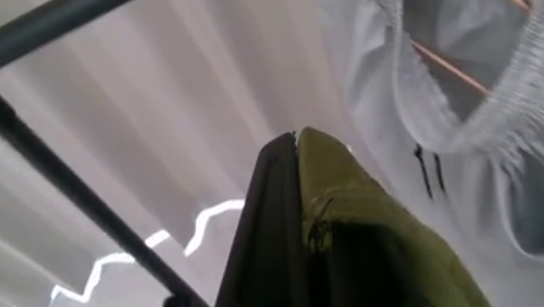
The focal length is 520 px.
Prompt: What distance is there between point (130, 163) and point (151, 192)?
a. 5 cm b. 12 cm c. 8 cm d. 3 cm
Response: b

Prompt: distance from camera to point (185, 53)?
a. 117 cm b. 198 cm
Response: a

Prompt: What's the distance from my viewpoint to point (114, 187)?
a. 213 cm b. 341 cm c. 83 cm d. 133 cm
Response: d

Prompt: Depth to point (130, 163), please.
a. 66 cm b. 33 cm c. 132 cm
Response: c

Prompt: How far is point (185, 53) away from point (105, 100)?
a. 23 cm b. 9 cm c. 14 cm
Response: a

